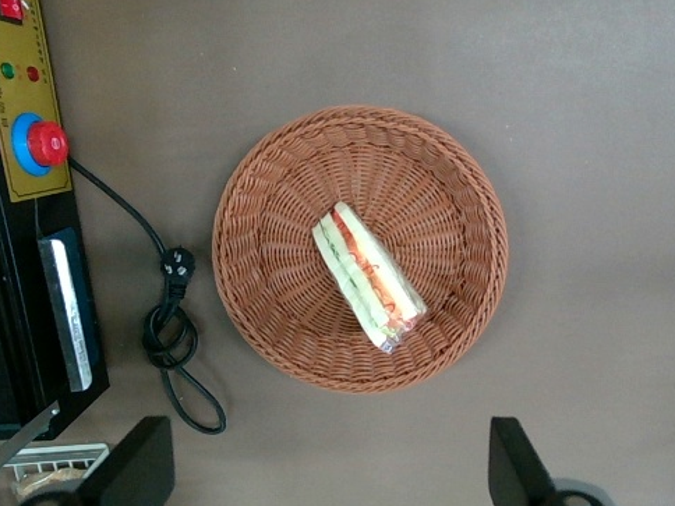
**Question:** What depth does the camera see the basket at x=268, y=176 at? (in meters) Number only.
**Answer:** 0.550

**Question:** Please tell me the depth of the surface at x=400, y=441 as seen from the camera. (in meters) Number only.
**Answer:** 0.642

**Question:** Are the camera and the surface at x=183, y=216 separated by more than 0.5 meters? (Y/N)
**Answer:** Y

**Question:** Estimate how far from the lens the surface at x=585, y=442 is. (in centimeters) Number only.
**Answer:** 62.1

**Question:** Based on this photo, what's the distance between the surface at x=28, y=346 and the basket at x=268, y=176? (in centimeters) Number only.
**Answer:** 26.9

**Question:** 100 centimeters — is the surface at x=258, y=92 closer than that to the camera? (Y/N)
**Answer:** Y

